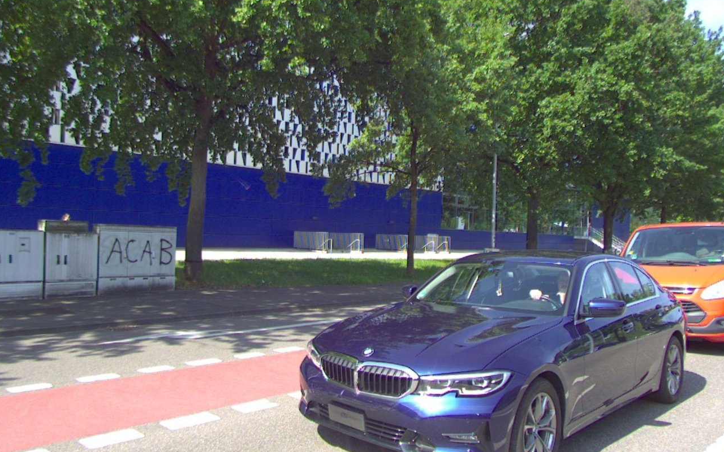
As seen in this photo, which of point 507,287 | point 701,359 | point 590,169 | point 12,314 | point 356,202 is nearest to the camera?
point 507,287

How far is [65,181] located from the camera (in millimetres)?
25371

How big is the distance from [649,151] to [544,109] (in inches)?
190

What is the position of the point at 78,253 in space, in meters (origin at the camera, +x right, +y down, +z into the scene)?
(-6.40, 0.61, 12.01)

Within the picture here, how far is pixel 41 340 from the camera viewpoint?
7927 mm

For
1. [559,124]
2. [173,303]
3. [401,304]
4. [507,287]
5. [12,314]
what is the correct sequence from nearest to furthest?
[401,304]
[507,287]
[12,314]
[173,303]
[559,124]

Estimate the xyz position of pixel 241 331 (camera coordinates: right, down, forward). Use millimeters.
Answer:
(-2025, 1718, 9210)

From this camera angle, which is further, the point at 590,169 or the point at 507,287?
the point at 590,169

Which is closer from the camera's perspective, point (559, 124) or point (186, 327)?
point (186, 327)

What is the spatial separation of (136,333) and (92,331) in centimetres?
80

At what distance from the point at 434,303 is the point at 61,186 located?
83.3 feet

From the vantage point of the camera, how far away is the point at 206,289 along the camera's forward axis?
1442 cm

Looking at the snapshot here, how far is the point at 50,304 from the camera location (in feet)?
35.6

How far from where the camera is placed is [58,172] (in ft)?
82.3

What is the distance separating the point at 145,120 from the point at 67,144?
41.4 feet

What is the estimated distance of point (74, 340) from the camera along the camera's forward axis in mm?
8048

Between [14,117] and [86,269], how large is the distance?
14.3 feet

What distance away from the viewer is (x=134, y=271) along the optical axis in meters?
13.0

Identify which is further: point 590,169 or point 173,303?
point 590,169

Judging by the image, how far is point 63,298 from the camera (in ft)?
38.5

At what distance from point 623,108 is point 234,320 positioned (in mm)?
24620

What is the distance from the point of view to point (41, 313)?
32.5 feet

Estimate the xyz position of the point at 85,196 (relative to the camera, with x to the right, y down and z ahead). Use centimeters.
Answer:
(-1351, -139, 2606)
